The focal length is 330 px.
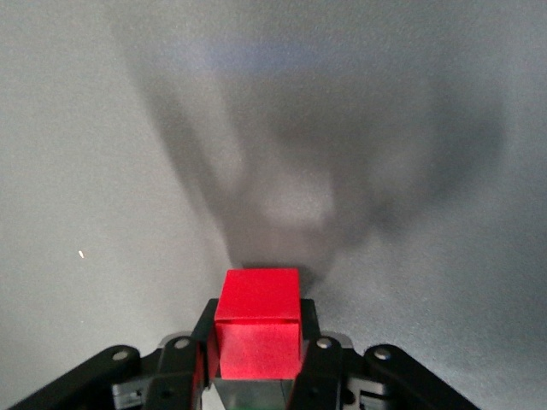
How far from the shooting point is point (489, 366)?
0.183 metres

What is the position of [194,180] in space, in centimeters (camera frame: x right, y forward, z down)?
(-3.6, 14.5, -1.1)

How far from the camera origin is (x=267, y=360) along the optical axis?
136 millimetres

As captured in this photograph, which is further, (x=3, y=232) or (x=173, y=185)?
(x=3, y=232)

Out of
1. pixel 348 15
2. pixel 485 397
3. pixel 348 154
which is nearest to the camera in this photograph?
pixel 348 15

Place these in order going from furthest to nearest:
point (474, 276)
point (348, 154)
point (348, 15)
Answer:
point (474, 276) → point (348, 154) → point (348, 15)

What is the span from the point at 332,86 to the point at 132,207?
0.106 metres

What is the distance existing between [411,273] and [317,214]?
0.055 metres

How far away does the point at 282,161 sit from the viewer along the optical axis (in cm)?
13.6

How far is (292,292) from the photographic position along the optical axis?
144 millimetres

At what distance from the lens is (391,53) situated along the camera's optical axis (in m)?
0.112

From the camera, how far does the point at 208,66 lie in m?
0.121

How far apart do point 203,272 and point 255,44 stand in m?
0.112

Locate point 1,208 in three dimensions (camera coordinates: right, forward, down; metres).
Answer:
(-0.139, 0.166, 0.001)

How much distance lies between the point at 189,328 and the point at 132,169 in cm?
10.3

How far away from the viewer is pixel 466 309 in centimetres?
16.5

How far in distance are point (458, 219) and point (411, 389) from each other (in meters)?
0.078

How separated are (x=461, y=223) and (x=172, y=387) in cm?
12.7

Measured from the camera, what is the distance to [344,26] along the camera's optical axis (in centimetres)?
11.0

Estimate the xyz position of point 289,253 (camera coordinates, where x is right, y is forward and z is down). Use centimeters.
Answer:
(0.6, 16.0, 2.3)

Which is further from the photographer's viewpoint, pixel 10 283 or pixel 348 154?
pixel 10 283

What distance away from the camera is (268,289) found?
14.6 centimetres

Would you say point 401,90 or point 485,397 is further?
point 485,397
